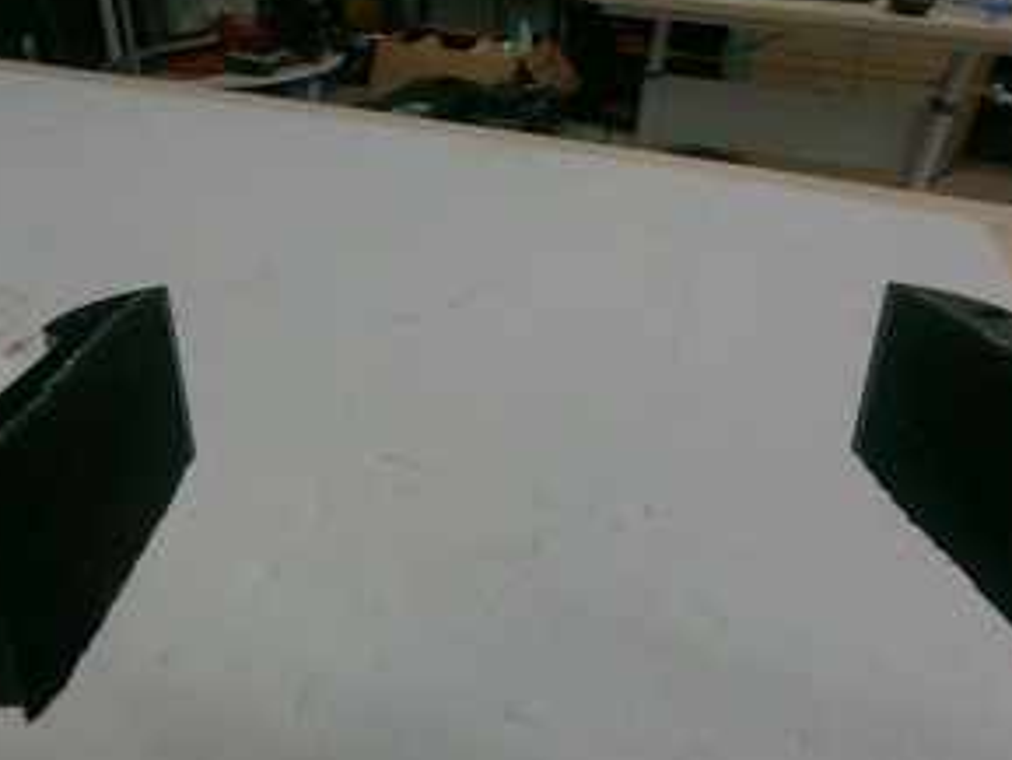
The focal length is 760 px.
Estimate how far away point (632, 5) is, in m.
1.251
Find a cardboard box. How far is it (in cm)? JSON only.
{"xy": [418, 54], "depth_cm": 241.0}
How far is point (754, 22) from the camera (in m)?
1.207
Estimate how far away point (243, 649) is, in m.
0.148
